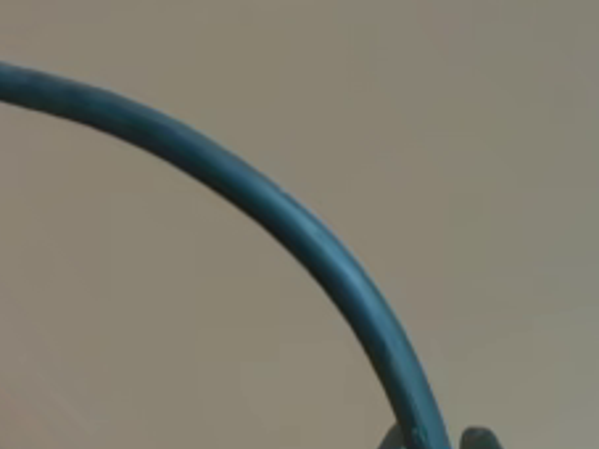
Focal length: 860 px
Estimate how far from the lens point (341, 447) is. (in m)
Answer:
0.647 m
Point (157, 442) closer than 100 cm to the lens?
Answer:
yes
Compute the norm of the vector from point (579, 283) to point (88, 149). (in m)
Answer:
0.319 m
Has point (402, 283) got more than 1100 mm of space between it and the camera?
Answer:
no
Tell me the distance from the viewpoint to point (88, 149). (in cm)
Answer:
51.4 cm
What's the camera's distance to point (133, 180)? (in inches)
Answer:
20.7 in
